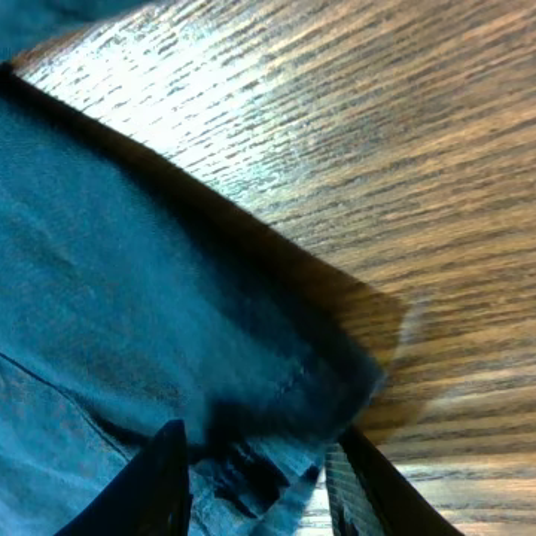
Centering the claw on the blue fabric seen at (33, 317) means moving it 5.1 cm to the left and 1.8 cm up.
Ignoring sideways offset, the blue fabric seen at (33, 317) is ahead of the fingertips along the approach axis by 1.8 cm.
